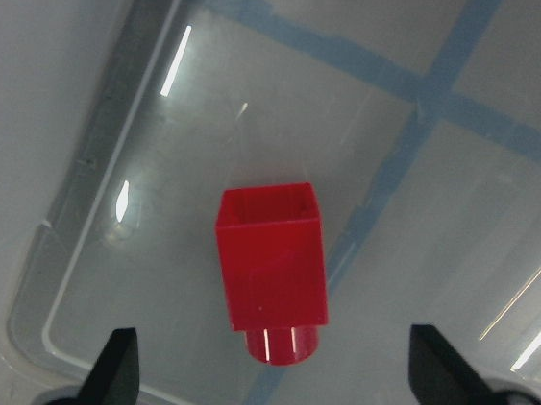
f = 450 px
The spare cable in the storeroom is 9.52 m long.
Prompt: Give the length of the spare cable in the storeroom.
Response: The spare cable in the storeroom is 9.52 m long.

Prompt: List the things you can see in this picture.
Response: A red block-like object with a rounded end, a grey bin or tray with blue tape lines on its bottom, and two dark gripper fingertips are in view.

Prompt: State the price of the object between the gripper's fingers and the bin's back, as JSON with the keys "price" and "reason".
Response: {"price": null, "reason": "The photo doesn't show what it cost, so I can't tell."}

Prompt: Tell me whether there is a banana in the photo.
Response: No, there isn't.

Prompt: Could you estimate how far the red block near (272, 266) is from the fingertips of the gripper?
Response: about 1.7 inches

